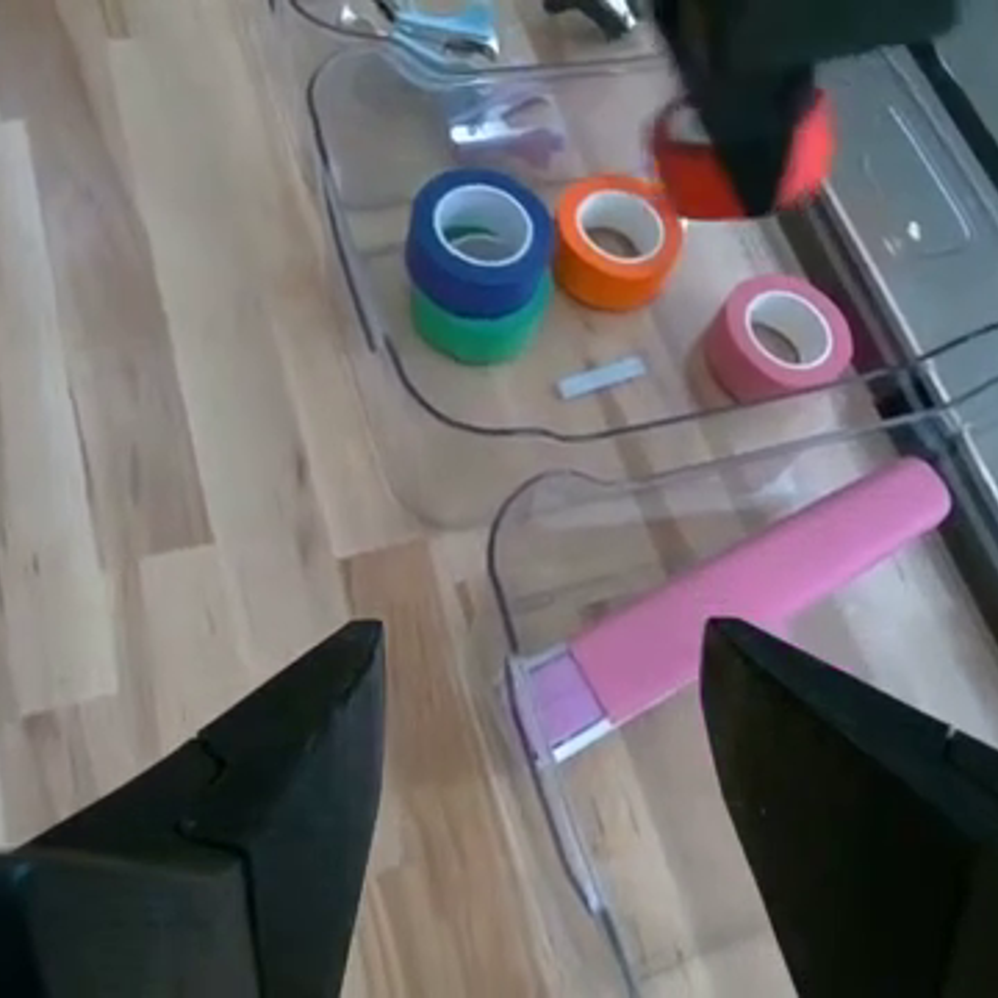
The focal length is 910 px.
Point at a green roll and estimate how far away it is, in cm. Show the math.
Position in the image: (475, 342)
Endpoints: (421, 329), (542, 319)
Span in pixels = sqrt((542 - 421)^2 + (329 - 319)^2) = 121 px
Real span ≈ 5.4 cm
Depth = focal length * real span / span in pixels = 910 * 5.4 / 121 = 40.6 cm
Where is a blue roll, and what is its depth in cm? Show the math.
Position in the image: (483, 223)
Endpoints: (478, 170), (478, 317)
Span in pixels = 317 - 170 = 147 px
Real span ≈ 6.5 cm
Depth = focal length * real span / span in pixels = 910 * 6.5 / 147 = 40.2 cm
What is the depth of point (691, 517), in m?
0.40
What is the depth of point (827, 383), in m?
0.41
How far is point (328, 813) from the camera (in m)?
0.08
